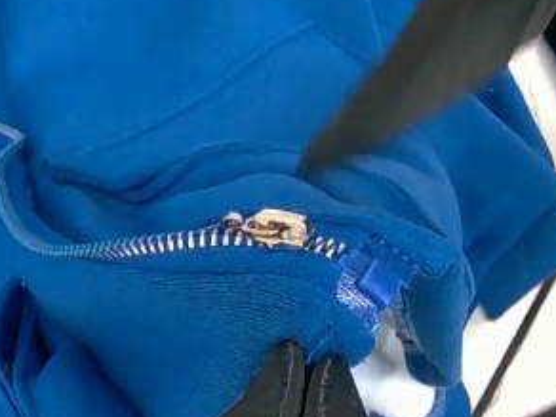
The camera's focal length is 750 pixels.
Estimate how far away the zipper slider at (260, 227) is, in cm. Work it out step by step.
Real span ≈ 1.8 cm
Edges: (223, 225), (310, 230)
Span in the image = √((310 - 223)² + (230 - 225)²) = 87 px
Depth = focal length · real span / span in the image = 750 · 1.8 / 87 = 15.5 cm
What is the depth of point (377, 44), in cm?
39.7
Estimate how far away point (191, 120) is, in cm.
34.4
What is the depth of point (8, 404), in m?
0.306
